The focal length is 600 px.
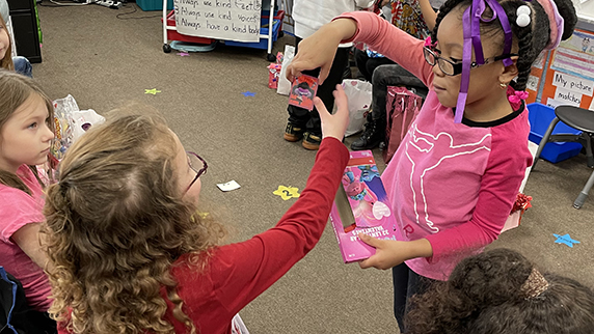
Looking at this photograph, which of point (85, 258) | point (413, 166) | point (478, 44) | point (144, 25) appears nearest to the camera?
point (85, 258)

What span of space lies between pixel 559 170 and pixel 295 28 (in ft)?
5.58

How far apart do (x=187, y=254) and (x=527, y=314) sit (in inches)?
20.4

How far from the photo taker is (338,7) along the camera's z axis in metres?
3.21

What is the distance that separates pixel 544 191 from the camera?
126 inches

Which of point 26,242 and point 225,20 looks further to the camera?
point 225,20

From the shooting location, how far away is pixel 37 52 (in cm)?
441

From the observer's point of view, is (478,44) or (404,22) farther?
(404,22)

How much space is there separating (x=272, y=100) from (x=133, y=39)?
171 cm

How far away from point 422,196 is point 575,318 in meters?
0.61

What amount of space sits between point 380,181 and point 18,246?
2.79 ft

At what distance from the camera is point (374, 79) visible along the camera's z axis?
11.3 feet

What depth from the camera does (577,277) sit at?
0.96 metres

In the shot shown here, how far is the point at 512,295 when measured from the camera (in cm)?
77

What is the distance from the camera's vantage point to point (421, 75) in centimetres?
147

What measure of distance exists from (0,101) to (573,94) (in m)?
3.18

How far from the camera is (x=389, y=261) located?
1210 millimetres

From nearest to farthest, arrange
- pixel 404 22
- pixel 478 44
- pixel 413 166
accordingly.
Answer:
pixel 478 44
pixel 413 166
pixel 404 22

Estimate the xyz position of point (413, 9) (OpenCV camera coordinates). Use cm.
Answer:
(65, -88, 336)

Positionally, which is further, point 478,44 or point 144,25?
point 144,25

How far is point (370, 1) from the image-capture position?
3.23 metres

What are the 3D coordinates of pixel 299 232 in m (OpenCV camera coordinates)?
(0.00, 0.12, 1.06)

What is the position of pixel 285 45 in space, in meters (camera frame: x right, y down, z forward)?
(-0.10, -1.05, 5.14)
